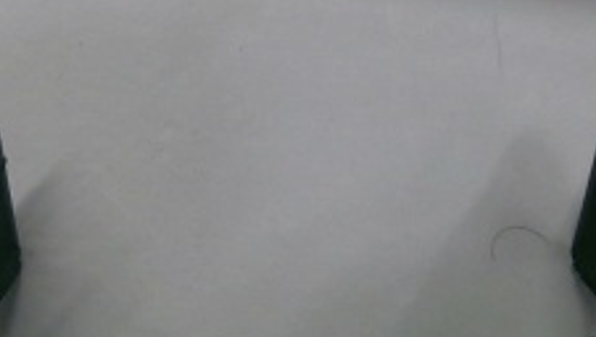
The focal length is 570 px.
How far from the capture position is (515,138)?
111 mm

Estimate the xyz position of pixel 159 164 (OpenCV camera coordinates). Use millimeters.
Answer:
(-25, -1, 102)

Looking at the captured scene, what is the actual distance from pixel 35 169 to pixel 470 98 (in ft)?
0.272

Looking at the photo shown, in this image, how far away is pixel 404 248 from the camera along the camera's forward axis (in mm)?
100

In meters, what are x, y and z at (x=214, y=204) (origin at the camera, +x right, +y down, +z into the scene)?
(-0.015, 0.006, 0.100)

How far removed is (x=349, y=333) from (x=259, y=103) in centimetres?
4.5

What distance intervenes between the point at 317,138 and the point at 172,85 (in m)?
0.030

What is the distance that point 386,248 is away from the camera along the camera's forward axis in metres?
0.100

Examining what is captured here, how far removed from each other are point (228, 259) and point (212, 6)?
0.174ft

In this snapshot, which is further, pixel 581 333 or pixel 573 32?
pixel 573 32

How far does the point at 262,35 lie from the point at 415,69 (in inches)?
1.23

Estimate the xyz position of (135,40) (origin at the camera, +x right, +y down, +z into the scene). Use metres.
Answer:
(-0.033, -0.026, 0.112)

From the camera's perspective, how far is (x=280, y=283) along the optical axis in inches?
3.78

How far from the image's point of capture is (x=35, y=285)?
0.092m

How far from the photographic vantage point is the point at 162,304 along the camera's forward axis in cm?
9.3

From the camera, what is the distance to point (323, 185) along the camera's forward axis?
10.4cm

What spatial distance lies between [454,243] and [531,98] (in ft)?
0.114

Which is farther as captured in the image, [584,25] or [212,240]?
[584,25]

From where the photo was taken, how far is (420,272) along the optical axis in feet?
0.325

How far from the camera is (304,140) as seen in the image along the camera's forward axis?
107 millimetres

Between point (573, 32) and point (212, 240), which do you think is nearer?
point (212, 240)
